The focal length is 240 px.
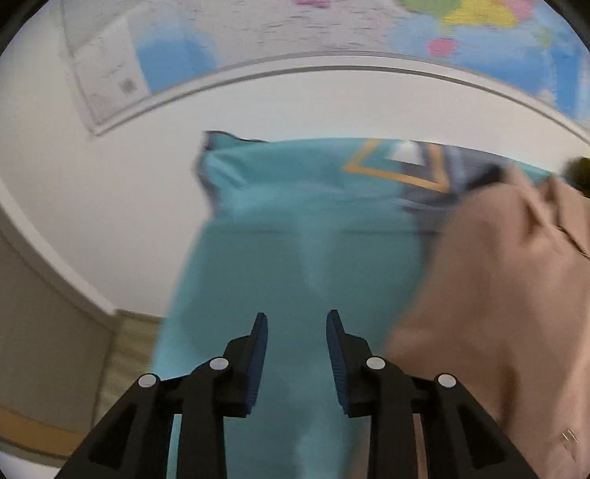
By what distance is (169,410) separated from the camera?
59mm

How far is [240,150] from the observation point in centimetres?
33.0

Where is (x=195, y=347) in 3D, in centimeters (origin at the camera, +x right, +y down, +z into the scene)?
(-7.8, 8.3, 16.2)

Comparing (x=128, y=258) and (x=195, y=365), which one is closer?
(x=195, y=365)

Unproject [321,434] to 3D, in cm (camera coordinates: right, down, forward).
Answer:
(1.7, 11.9, 11.1)

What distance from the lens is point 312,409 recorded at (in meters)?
0.12

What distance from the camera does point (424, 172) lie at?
0.30 metres

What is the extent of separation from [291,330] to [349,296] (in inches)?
2.03

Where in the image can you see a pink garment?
[490,282]

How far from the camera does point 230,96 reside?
31.7cm

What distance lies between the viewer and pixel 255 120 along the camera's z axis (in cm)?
34.2

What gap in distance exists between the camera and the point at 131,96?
12.85 inches

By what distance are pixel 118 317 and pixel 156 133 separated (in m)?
1.19

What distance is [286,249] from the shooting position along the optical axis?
0.23 meters

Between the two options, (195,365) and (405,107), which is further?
(405,107)

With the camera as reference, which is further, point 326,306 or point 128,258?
point 128,258

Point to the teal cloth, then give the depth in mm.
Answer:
[296,231], 239 mm

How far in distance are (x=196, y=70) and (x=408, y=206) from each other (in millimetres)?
364

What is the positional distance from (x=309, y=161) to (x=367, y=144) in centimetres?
8.5
